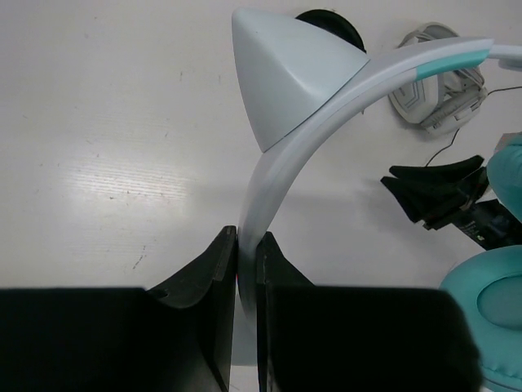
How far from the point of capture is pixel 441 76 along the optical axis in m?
0.553

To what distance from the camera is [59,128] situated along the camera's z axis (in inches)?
18.99

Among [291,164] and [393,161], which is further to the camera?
[393,161]

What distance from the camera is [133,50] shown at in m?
0.515

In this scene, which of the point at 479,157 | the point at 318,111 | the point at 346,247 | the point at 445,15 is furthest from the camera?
the point at 445,15

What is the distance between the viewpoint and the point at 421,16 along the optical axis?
660 millimetres

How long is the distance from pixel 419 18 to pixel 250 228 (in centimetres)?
73.4

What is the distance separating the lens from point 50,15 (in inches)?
19.18

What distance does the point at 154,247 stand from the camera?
50.9 cm

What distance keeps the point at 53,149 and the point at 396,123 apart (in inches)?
23.86

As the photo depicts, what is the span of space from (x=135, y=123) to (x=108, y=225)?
6.50 inches

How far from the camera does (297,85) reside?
0.110 metres

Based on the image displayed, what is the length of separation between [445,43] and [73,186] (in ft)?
1.689

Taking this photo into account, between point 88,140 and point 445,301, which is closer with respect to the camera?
point 445,301

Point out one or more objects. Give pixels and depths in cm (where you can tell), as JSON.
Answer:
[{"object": "band", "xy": [327, 98]}, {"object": "headphones", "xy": [489, 318], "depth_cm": 15.8}]

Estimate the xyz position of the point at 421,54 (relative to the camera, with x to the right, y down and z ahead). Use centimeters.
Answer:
(5.2, -4.7, 10.2)

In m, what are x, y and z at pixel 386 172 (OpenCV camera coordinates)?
(0.243, -0.053, 0.621)

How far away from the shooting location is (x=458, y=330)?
0.032 meters
